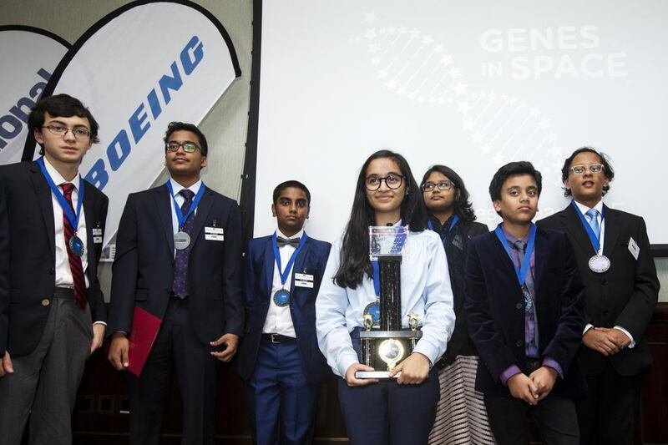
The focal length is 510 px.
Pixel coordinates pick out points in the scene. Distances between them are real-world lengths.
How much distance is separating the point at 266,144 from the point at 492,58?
1.55 m

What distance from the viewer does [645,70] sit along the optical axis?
3.14 m

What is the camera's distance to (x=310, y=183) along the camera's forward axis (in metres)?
3.23

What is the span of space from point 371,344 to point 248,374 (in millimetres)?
1105

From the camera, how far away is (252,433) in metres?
2.47

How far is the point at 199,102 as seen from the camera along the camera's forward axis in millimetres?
3352

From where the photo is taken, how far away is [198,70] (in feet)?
11.1

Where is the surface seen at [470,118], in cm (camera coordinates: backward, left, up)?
(-319, -86, 65)

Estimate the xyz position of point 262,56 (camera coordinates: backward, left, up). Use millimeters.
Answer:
(-3406, 481, 1120)

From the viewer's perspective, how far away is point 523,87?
3.19 meters

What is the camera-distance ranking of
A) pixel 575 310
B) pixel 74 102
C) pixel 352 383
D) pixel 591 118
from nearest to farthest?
pixel 352 383
pixel 575 310
pixel 74 102
pixel 591 118

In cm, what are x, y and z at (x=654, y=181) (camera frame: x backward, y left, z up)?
(-302, -192, 24)

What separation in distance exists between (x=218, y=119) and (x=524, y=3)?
216 cm

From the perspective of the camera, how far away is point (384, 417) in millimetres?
1557

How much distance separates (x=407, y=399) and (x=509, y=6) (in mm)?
2765

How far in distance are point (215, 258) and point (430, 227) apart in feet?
3.43

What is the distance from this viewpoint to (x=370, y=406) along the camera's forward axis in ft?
5.07

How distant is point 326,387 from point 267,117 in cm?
175

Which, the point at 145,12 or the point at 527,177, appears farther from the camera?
the point at 145,12

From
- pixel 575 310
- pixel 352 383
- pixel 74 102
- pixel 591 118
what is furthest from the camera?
pixel 591 118

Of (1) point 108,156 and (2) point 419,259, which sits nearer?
(2) point 419,259

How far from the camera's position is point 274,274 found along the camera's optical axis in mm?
2586

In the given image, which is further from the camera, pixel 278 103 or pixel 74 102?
pixel 278 103
